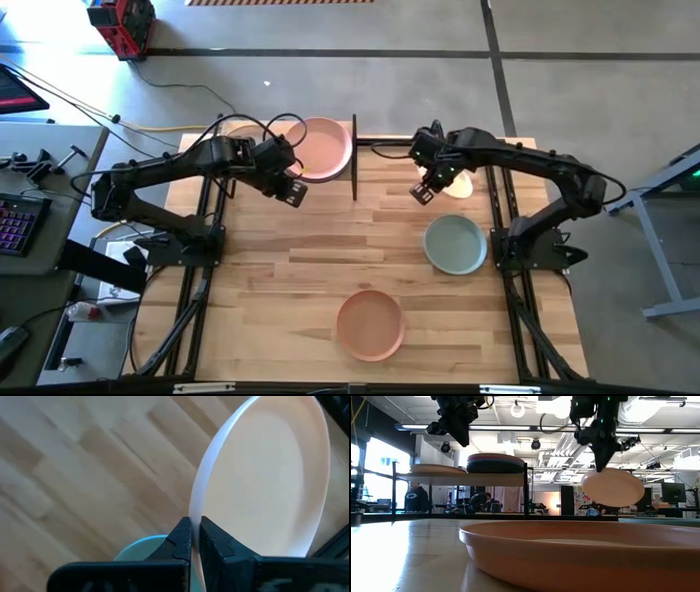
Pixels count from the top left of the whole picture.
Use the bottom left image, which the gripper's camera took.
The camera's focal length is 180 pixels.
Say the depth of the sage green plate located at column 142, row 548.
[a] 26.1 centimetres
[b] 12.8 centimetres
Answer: a
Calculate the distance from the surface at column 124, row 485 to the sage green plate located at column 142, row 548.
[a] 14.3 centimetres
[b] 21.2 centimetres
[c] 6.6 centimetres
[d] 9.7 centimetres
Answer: d
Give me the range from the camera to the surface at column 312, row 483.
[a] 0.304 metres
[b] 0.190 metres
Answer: b
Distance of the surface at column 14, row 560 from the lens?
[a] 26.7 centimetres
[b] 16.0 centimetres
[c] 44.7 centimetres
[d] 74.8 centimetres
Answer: a
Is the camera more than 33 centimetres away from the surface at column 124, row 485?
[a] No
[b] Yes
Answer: a
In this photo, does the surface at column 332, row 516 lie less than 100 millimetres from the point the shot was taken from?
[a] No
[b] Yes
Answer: a
